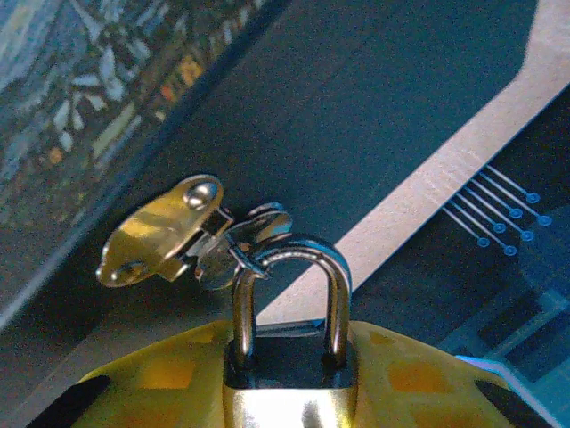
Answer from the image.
(1) Please report the distance between the lens and the surface at (525,365).
(A) 0.98 meters
(B) 0.56 meters
(C) 0.32 meters
Solution: B
(2) In terms of distance to the camera, which is greater: the surface at (441,191) or the surface at (426,359)?
(A) the surface at (426,359)
(B) the surface at (441,191)
Solution: B
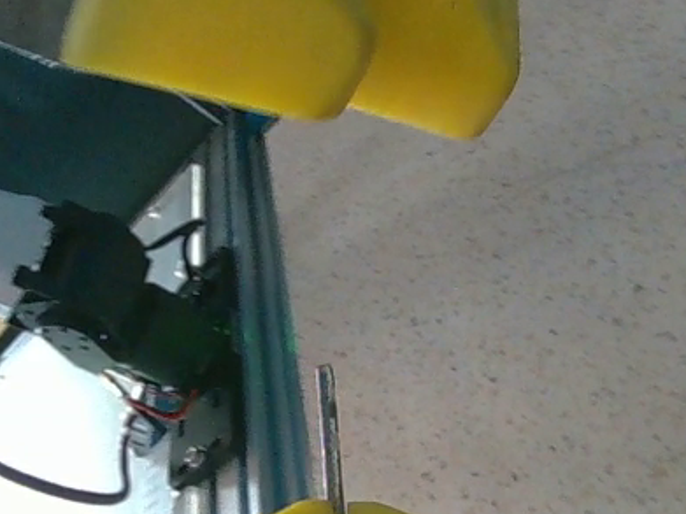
(3) Please report the distance between the lens and the surface at (104,251).
(A) 0.43 meters
(B) 0.89 meters
(C) 1.84 meters
(D) 3.80 meters
Solution: A
(4) In terms of distance to the camera, which is greater: the surface at (441,330) or the surface at (164,358)?
(A) the surface at (441,330)
(B) the surface at (164,358)
Solution: B
